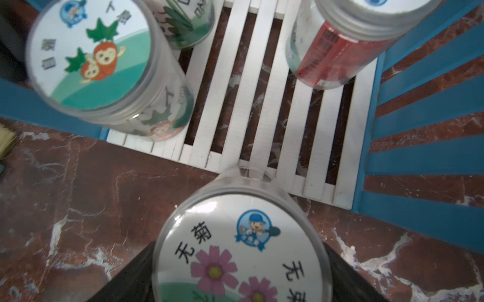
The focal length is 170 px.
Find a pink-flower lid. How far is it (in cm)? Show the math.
Pixel: (237, 252)
Edge pixels: (157, 247), (314, 247)
Span in the image = 314 - 157 = 157 px
Physical span ≈ 7.0 cm
Distance = focal length × physical span / span in the image = 170 × 7.0 / 157 = 7.6 cm
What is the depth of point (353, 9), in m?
0.107
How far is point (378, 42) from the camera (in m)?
0.120
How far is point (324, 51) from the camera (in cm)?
14.2
